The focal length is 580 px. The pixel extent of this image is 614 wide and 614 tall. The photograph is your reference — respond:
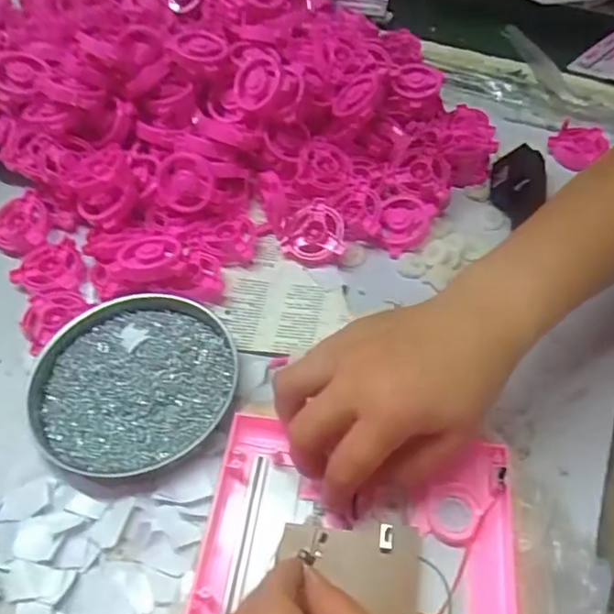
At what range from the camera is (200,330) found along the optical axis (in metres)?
0.427

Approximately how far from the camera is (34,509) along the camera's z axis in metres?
0.362

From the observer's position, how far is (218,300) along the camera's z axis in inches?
17.84

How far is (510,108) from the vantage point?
0.592 meters

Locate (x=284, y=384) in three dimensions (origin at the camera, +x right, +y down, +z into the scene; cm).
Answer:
(-1.2, 4.1, 30.9)

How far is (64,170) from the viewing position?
1.580 ft

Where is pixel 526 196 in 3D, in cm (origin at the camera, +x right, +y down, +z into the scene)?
(18.7, -9.4, 48.8)

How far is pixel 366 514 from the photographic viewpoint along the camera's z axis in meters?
0.330

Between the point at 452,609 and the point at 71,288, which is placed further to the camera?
the point at 71,288

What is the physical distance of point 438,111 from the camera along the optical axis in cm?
55.9

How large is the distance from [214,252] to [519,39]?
458 millimetres

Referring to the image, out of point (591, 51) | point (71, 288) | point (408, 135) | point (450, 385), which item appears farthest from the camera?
point (591, 51)

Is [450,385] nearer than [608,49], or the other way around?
[450,385]

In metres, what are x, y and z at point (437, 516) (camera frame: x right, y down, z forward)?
(0.074, 0.118, 0.328)

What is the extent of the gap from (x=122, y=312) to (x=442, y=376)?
0.821 feet

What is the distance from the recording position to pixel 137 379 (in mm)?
408

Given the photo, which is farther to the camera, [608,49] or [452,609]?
[608,49]

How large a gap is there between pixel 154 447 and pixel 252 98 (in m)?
0.293

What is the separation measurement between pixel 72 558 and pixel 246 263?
0.786 feet

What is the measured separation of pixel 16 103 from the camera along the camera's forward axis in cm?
49.9

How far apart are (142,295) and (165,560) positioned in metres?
0.184

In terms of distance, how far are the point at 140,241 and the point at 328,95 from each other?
0.692ft

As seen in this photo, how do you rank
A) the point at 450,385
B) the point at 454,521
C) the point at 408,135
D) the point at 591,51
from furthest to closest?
the point at 591,51
the point at 408,135
the point at 454,521
the point at 450,385
